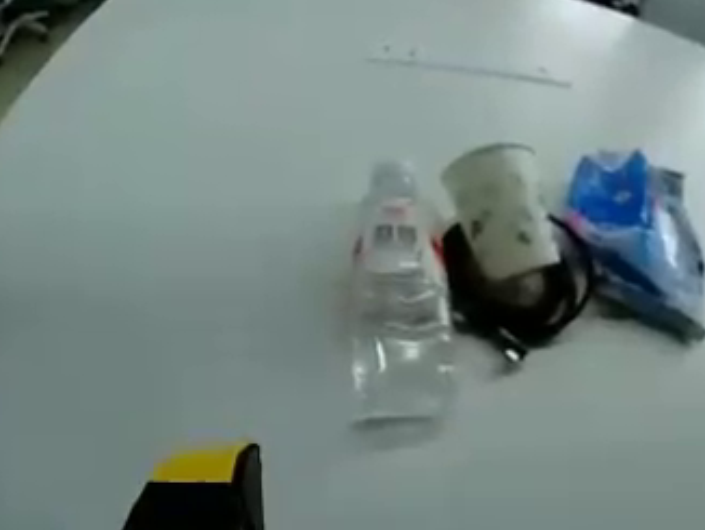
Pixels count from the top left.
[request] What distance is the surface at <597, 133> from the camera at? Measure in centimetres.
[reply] 48.1 centimetres
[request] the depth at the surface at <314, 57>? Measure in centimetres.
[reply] 51.1 centimetres
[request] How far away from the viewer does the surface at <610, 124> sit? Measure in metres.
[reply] 0.503 metres
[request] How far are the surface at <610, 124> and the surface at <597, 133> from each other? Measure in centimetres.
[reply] 4.6 centimetres
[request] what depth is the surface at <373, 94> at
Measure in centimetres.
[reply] 46.6 centimetres
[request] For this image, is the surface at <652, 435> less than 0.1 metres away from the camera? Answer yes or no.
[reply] no
